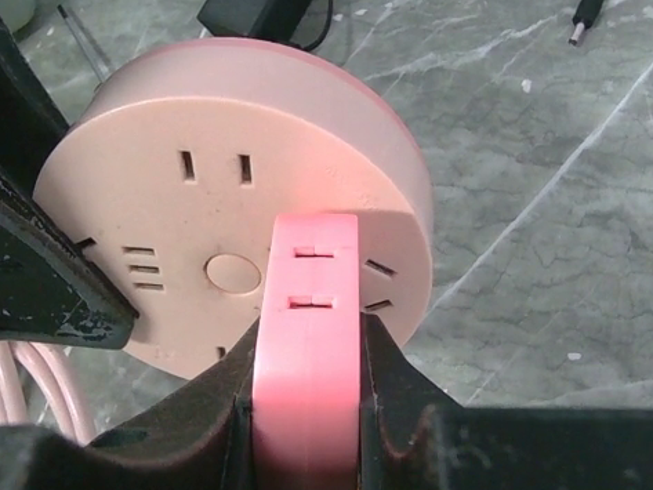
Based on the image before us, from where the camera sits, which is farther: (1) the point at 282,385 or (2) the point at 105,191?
(2) the point at 105,191

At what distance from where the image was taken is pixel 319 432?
0.300ft

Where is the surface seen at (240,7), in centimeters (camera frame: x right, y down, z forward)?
(-3.7, -10.4, 26.4)

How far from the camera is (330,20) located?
0.910ft

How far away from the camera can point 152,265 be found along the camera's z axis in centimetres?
15.1

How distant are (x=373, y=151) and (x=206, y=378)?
0.190 feet

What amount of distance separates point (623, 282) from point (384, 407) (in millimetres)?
158

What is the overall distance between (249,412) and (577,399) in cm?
15.2

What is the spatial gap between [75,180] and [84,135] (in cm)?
1.3

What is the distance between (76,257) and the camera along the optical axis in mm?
147

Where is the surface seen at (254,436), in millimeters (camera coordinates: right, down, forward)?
(-11, 30, 93)

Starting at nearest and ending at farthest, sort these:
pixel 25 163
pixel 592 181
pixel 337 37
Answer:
pixel 25 163 < pixel 592 181 < pixel 337 37

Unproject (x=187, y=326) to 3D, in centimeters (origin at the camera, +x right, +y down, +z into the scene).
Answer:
(-3.8, 2.2, 16.5)

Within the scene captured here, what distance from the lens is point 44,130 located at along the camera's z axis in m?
0.158

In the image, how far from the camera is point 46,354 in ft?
0.909

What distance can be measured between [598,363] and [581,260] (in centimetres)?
3.8

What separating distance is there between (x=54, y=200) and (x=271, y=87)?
0.059 meters

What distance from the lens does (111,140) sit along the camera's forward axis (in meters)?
0.128

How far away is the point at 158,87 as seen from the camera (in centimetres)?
12.3

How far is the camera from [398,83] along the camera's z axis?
0.259 metres

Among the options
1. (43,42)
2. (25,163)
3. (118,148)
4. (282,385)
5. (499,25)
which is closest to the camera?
(282,385)

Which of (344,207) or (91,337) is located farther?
(91,337)

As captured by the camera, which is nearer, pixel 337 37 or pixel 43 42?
pixel 337 37
